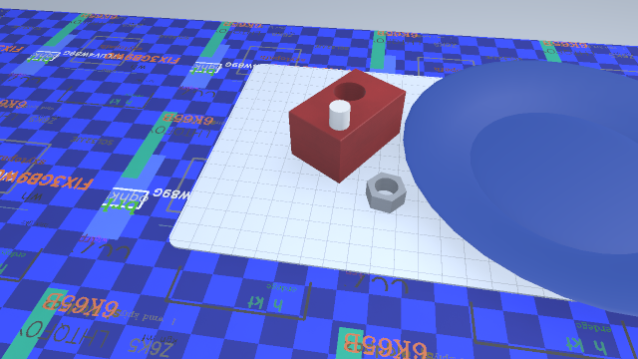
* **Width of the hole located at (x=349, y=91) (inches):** 1.0 inches
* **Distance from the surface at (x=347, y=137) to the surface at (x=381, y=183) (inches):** 1.8 inches
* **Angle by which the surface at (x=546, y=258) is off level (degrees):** 22 degrees
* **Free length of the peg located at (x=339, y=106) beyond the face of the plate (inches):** 0.6 inches
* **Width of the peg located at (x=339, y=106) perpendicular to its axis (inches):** 0.6 inches
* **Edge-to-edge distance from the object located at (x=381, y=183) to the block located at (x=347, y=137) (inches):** 0.8 inches
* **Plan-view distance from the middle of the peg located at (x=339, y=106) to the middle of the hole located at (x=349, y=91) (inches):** 1.7 inches
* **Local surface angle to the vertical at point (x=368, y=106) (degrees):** 90 degrees
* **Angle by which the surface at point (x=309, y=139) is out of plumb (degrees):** 0 degrees
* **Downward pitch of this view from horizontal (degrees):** 46 degrees
